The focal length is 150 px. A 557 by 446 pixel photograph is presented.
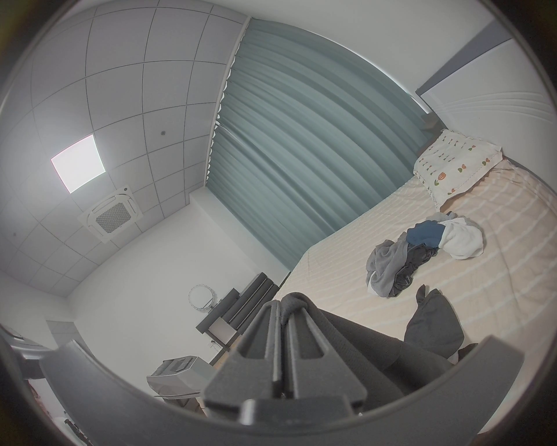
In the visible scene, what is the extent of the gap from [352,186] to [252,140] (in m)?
1.497

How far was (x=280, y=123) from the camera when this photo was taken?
1.625m

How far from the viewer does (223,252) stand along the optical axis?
3.190 metres

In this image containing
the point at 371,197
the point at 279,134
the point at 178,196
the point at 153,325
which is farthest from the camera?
the point at 178,196

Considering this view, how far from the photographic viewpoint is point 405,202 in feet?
2.677

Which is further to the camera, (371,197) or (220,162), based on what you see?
(220,162)

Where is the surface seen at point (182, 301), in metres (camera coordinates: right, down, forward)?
(-1.831, 1.506, 2.394)

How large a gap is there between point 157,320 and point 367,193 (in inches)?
154.20

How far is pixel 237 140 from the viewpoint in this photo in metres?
2.123

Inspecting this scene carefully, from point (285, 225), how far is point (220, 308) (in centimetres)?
187.0

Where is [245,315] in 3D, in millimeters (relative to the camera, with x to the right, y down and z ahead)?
(-591, 1667, 2447)

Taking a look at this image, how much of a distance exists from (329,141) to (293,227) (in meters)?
1.430

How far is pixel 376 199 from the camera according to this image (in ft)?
4.872

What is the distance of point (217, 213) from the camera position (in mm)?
3191

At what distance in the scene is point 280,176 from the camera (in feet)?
6.793

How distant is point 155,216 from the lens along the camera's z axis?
2602 mm

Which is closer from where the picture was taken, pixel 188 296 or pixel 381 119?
pixel 381 119

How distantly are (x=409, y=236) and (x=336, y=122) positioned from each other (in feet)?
4.407

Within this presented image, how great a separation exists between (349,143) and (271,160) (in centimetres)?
105.5

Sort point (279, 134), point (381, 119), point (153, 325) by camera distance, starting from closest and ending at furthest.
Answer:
1. point (381, 119)
2. point (279, 134)
3. point (153, 325)

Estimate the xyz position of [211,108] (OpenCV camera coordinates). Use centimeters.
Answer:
(-103.0, -178.6, 186.9)

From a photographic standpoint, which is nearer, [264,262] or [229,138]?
[229,138]

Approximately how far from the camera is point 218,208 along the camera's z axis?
3259 millimetres
